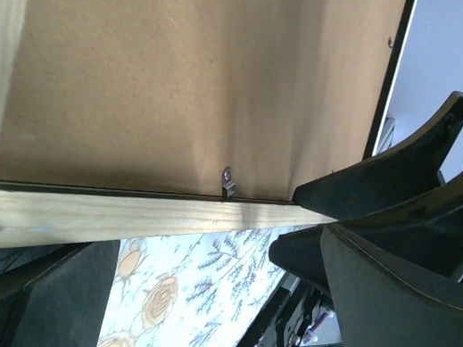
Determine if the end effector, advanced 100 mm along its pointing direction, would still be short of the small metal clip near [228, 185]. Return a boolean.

false

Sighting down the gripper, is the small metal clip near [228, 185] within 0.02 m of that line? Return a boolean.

false

